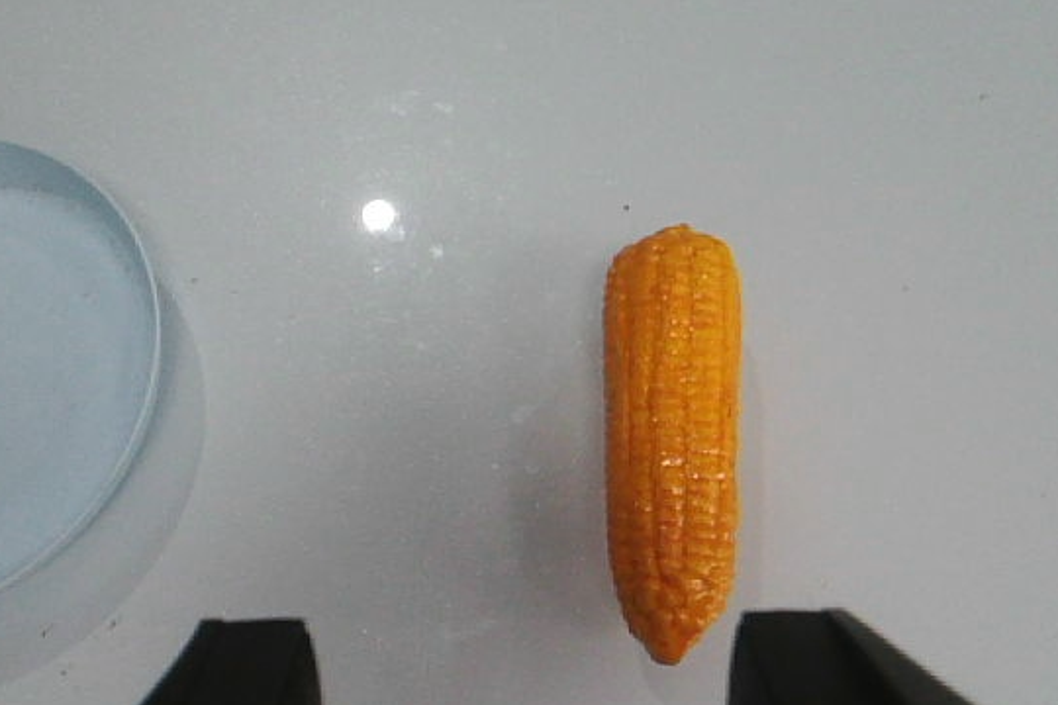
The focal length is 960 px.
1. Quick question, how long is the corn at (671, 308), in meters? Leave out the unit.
0.134
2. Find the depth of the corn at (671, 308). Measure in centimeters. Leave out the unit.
29.4
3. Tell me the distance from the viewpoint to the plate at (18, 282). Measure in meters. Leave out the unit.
0.366
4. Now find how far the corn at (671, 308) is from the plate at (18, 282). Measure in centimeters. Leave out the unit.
24.5
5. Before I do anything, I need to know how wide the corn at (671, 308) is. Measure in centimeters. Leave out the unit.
3.8
